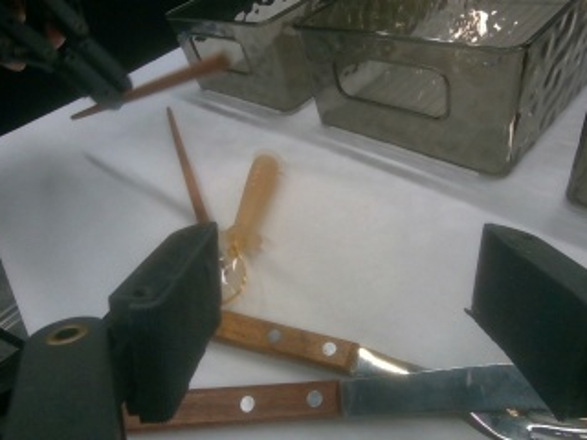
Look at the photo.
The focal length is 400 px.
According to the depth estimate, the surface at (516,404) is 5.4 inches from the camera.
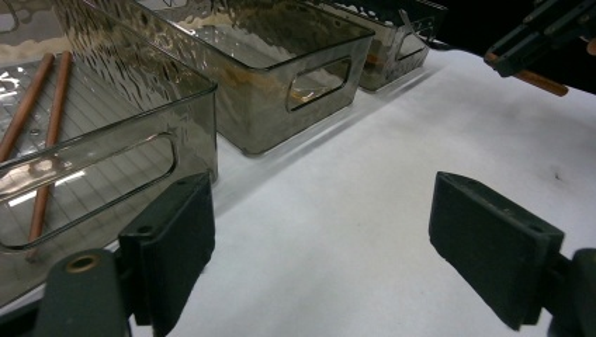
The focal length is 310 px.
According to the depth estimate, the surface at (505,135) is 13.0 inches from the camera.
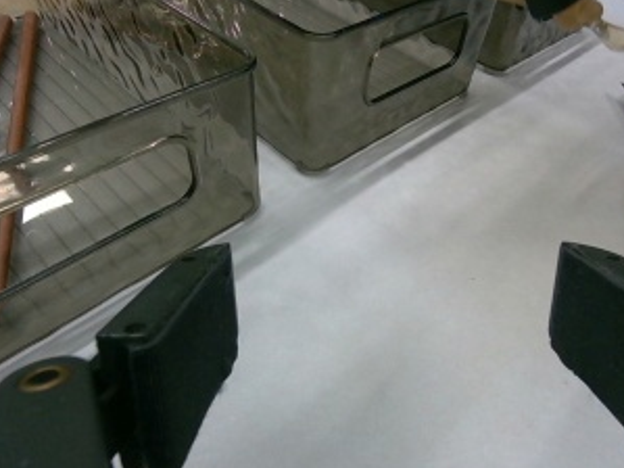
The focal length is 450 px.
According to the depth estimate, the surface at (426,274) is 8.0 inches from the camera.
